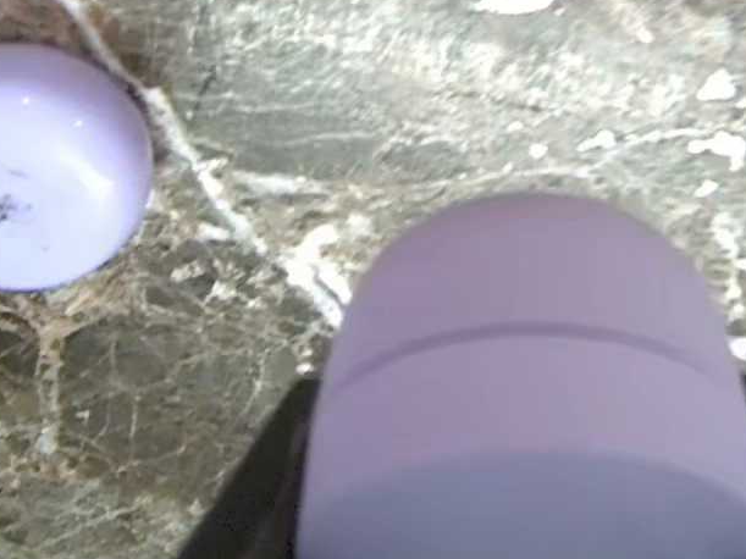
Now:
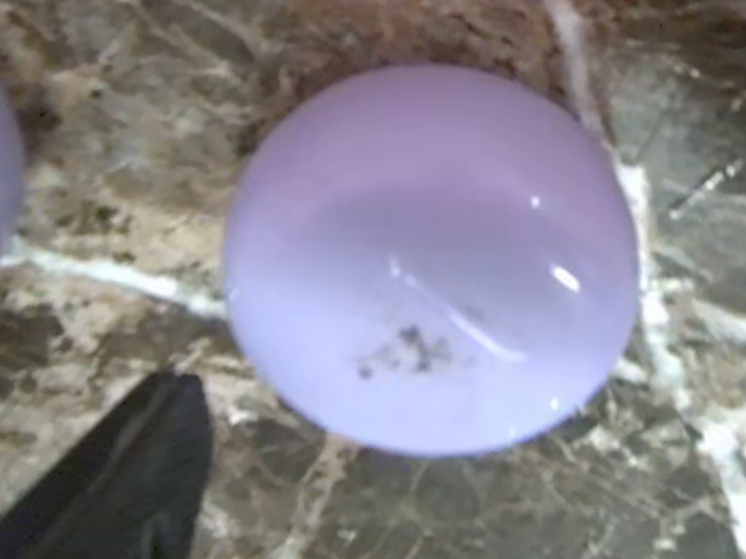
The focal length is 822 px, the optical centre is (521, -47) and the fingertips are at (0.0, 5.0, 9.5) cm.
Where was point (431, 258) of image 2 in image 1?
out of view
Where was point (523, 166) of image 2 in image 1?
[45, 86]
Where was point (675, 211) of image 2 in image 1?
[190, 112]
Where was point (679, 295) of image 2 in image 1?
[221, 170]
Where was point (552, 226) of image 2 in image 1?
[65, 113]
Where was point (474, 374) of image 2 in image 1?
[35, 214]
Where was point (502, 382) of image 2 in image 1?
[55, 217]
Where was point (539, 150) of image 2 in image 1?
[58, 77]
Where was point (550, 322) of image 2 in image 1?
[71, 171]
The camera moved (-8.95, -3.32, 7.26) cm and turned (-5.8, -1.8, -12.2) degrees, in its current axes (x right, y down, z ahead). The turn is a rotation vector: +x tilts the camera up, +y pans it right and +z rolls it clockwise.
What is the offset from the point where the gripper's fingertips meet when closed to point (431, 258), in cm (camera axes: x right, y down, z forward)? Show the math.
Match in image 1: out of view, so can't triangulate
Estimated depth ≈ 8.6 cm
Right of the camera ≈ -0.9 cm
Down from the camera ≈ 3.0 cm
From the fingertips = (right, down, depth) − fingertips = (-0.9, 3.0, 8.6) − (0.0, 5.0, 9.5) = (-0.9, -2.0, -0.9) cm
Between the fingers? no
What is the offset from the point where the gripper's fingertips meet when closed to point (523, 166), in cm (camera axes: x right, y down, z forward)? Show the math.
Match in image 1: (45, 86)
Lens distortion: small
With the camera's turn undone = (45, 86) rotated by (5.8, 1.8, 12.2) degrees = (73, -97)
Shift in x = 73 − 523 = -450 px
Pixels from centre = 73 − 521 = -448 px
Depth = (focal length × move right − pixels from centre × move ahead) / shift = (822 × (-8.95) − (-448) × 7.26) / (-450) = (-7356.9 − (-3252.48)) / (-450) = -4104.42 / (-450) = 9.1 cm
Right of the camera ≈ 0.0 cm
Down from the camera ≈ 2.2 cm
From the fingertips = (right, down, depth) − fingertips = (0.0, 2.2, 9.1) − (0.0, 5.0, 9.5) = (0.0, -2.8, -0.4) cm
Between the fingers? no
